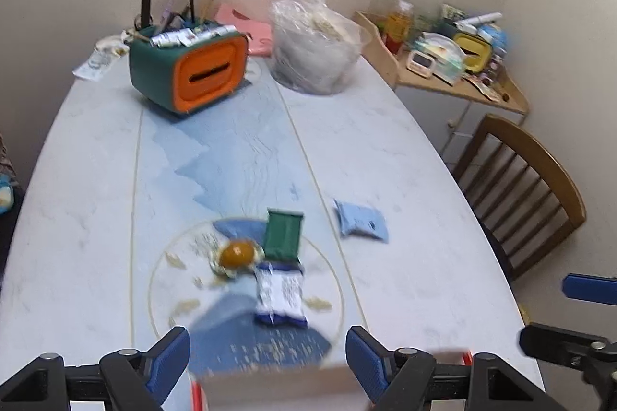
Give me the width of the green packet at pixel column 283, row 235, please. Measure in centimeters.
I'd say 5.1cm.
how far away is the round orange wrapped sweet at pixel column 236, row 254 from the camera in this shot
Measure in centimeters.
Estimated at 45.0cm.
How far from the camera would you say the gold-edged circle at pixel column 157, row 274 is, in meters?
It's roughly 0.447m from the lens.
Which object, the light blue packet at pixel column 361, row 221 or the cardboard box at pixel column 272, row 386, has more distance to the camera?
The light blue packet is further.
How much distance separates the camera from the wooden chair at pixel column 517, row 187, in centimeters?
It's about 95.1cm away.
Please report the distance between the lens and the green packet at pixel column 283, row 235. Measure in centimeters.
It's roughly 50.2cm from the lens.
